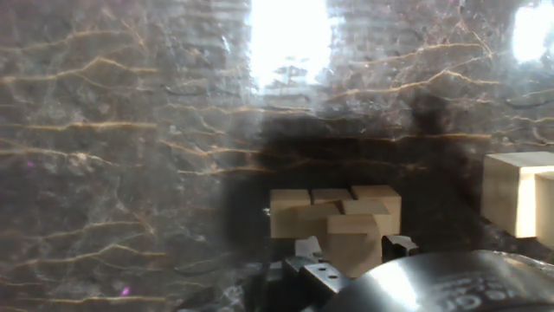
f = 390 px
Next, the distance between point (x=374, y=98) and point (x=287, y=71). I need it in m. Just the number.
0.069
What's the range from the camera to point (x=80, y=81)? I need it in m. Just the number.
0.296
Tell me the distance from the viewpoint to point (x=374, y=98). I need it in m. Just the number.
0.299
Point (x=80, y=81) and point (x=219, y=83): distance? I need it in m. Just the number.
0.104
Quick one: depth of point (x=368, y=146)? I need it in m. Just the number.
0.307
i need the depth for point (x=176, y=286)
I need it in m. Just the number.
0.333
